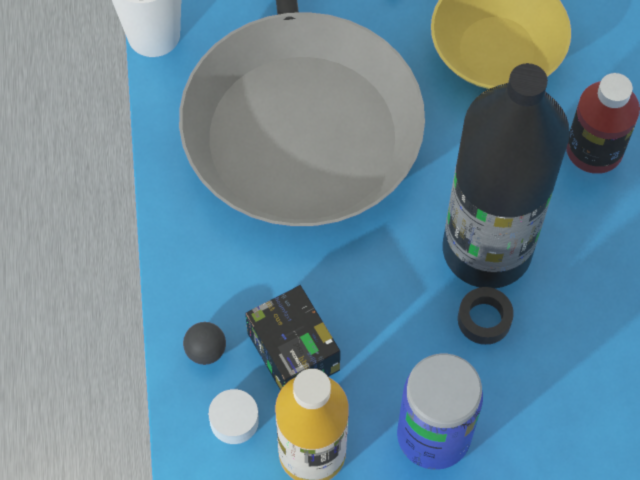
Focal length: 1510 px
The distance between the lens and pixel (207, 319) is 1.43 meters.
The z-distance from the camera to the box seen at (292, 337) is 1.37 meters.
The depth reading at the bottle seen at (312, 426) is 1.24 meters.
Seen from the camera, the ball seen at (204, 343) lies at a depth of 1.38 meters.
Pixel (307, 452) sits 1.28 meters from the camera.
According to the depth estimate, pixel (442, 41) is 1.54 meters from the camera.
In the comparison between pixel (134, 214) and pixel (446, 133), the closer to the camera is pixel (446, 133).
